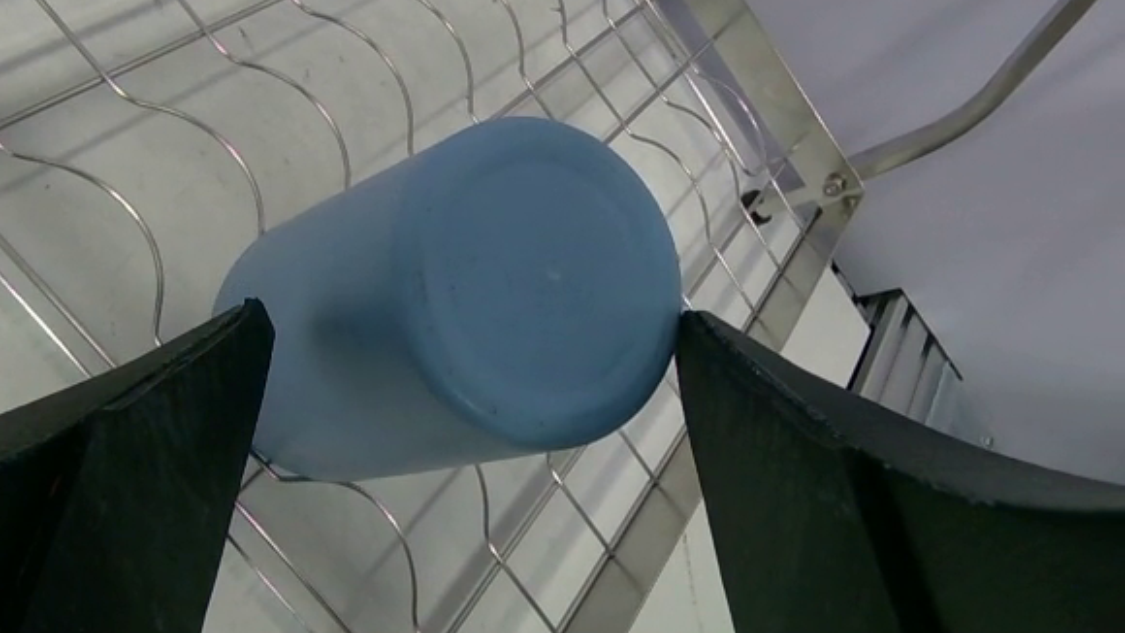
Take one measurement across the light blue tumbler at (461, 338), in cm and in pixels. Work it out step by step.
Physical span ≈ 5.4 cm
Edges: (412, 157), (494, 460)
Span in the image = √((494 − 412)² + (460 − 157)²) = 314 px
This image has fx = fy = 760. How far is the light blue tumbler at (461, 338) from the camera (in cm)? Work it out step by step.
Depth = focal length × physical span / span in the image = 760 × 5.4 / 314 = 13.1 cm
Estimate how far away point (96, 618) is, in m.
0.088
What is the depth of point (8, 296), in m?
0.243
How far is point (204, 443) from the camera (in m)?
0.119
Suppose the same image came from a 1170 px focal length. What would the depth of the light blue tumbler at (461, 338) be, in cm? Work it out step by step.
Depth = focal length × physical span / span in the image = 1170 × 5.4 / 314 = 20.1 cm
